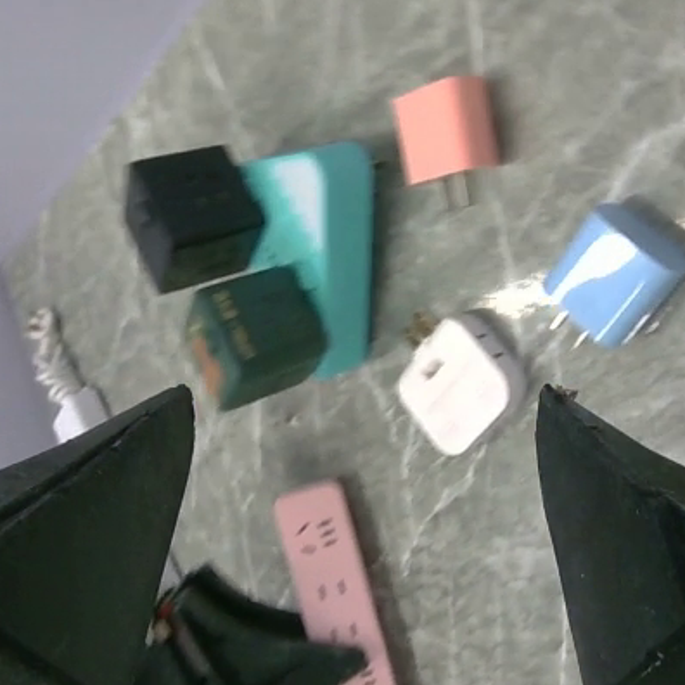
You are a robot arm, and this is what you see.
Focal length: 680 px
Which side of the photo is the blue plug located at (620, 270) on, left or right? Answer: Right.
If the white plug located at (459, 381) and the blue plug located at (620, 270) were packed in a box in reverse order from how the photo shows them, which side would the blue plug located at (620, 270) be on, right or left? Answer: Left.
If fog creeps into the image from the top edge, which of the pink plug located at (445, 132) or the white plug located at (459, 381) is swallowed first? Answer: The pink plug.
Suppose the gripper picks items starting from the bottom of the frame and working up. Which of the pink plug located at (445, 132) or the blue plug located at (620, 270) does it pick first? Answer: The blue plug.
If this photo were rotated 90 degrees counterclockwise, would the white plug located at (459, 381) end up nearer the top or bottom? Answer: Top.
